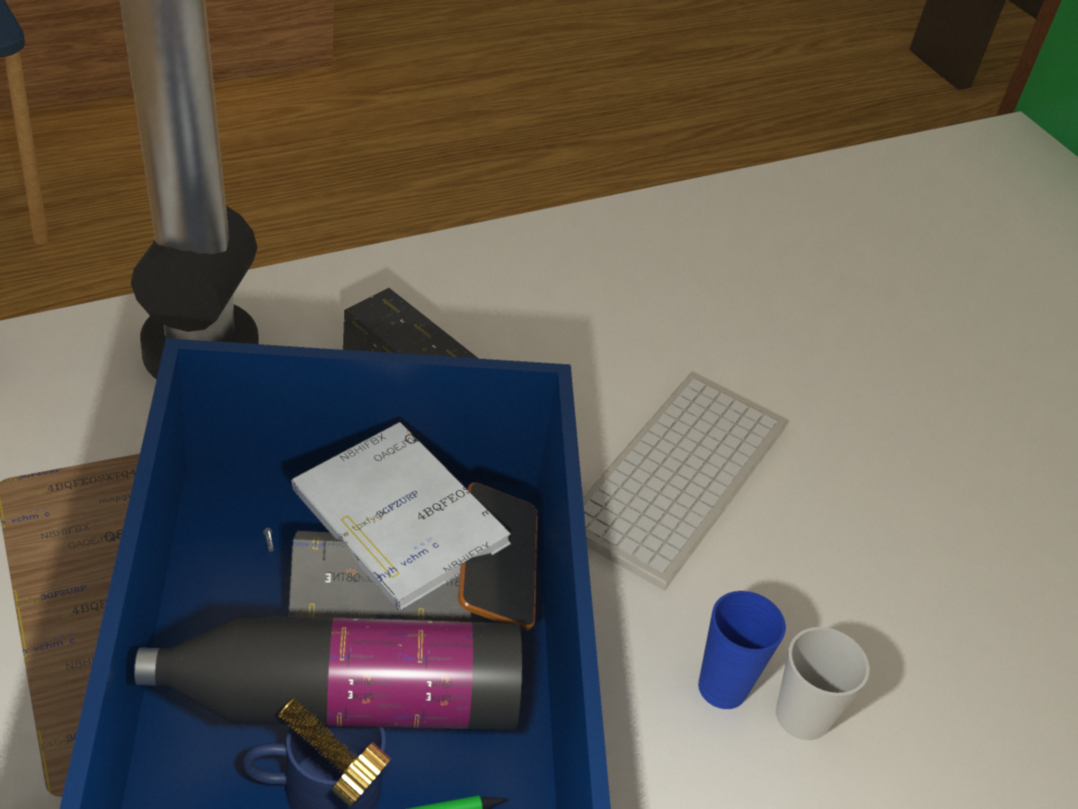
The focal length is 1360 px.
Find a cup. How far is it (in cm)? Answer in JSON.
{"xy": [825, 671], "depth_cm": 130.2}
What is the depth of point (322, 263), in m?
1.71
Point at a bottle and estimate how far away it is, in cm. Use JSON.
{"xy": [348, 671], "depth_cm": 108.9}
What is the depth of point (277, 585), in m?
1.34
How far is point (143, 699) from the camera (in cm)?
122.9
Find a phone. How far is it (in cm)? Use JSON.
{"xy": [507, 569], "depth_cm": 124.9}
